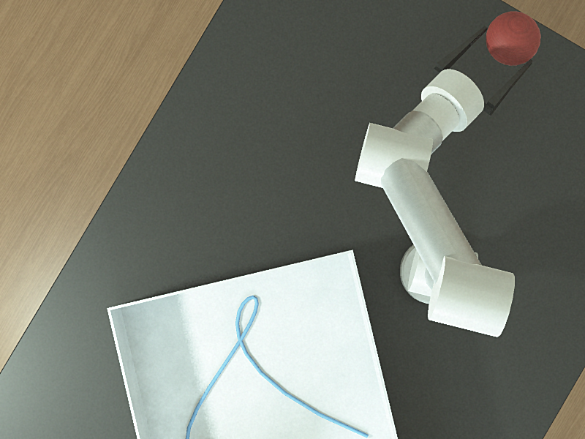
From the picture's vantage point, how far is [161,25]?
2978 mm

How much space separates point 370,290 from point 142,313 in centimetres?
38.4

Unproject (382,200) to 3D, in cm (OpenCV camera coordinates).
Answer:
(15.2, -3.3, 205.8)

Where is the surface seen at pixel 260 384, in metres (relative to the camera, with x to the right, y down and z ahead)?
(-0.053, 0.277, 2.044)

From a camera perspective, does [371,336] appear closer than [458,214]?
Yes

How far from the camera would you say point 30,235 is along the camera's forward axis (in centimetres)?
296.1

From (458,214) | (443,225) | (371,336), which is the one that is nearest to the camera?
(443,225)

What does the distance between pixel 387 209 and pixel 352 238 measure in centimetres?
7.6

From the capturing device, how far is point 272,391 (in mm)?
2044

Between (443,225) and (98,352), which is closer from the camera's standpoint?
(443,225)

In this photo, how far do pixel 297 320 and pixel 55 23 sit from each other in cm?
127.8

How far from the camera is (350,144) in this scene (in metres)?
2.061

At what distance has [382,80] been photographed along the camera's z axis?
6.773 ft

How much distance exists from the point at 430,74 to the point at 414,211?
51.0 cm

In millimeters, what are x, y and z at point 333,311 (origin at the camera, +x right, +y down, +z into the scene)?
(68, 154, 2048)

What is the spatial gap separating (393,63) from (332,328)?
459mm

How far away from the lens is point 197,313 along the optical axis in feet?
6.720

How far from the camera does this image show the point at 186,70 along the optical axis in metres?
2.065

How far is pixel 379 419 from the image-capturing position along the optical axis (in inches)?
80.41

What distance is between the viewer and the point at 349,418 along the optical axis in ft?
6.701

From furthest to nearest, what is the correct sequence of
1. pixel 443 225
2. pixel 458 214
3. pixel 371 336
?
pixel 458 214 > pixel 371 336 > pixel 443 225

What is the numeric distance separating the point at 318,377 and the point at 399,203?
1.660ft
